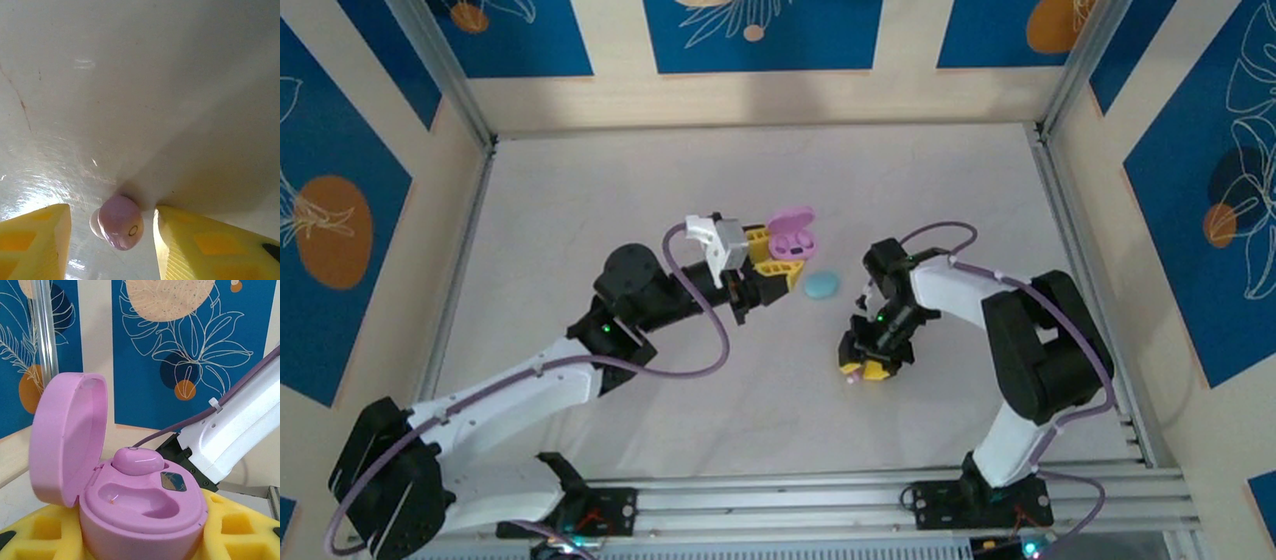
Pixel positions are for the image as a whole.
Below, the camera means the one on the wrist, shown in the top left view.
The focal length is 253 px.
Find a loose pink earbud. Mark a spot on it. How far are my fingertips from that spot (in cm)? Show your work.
Where the fingertips would meet: pixel (112, 216), depth ≈ 9.4 cm
Loose pink earbud: pixel (120, 222), depth ≈ 8.6 cm
Forward = object depth - fingertip depth = 8.6 - 9.4 = -0.8 cm
Right of the fingertips ≈ 0.2 cm
Down from the fingertips ≈ -0.1 cm
Distance = √(forward² + right² + down²) = √((-0.8)² + 0.2² + (-0.1)²) = 0.8 cm
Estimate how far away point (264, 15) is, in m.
0.040
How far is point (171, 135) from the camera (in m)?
0.065
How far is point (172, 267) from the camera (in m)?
0.070
